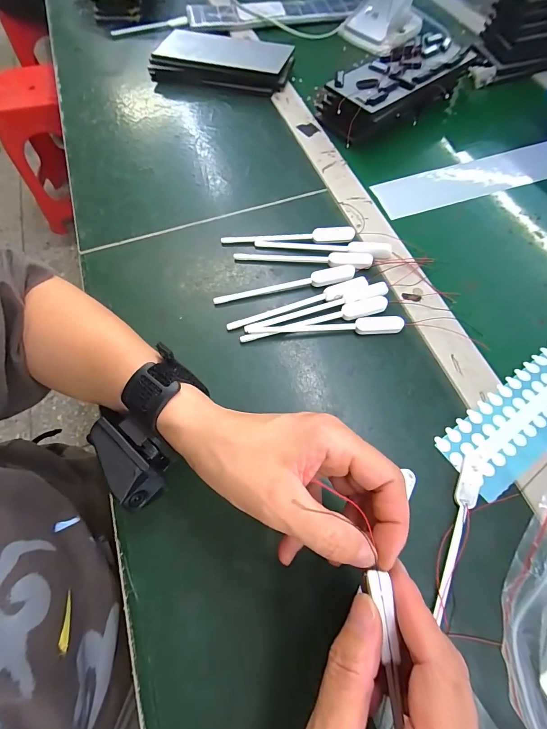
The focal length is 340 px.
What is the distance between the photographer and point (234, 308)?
338mm

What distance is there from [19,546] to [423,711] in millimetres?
240

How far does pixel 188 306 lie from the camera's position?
34.2 cm

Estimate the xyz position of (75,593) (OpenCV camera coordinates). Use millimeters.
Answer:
(-153, 177, 260)

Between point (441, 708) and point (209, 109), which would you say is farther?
point (209, 109)

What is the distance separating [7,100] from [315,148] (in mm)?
1220

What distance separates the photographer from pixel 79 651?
0.244 meters

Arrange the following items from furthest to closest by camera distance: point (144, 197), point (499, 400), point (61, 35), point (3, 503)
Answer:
point (61, 35) → point (144, 197) → point (499, 400) → point (3, 503)

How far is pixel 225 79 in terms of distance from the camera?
0.499 meters

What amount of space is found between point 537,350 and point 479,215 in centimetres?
17.2

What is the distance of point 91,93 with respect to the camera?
1.678 feet

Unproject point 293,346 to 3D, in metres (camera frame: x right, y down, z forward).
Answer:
(0.019, -0.017, 0.321)

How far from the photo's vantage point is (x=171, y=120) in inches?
18.77

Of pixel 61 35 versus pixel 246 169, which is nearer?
pixel 246 169

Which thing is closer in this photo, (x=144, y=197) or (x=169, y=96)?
(x=144, y=197)

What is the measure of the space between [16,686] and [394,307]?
37.7cm

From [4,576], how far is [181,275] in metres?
0.282

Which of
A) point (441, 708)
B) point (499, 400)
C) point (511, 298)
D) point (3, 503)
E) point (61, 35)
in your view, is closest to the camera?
point (441, 708)

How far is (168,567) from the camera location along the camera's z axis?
0.246m

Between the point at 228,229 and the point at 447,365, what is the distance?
0.272 m

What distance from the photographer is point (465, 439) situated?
278 mm

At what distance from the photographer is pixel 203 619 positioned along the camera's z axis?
0.756ft

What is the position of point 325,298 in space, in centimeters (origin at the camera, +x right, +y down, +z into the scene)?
(5.2, -6.5, 33.3)
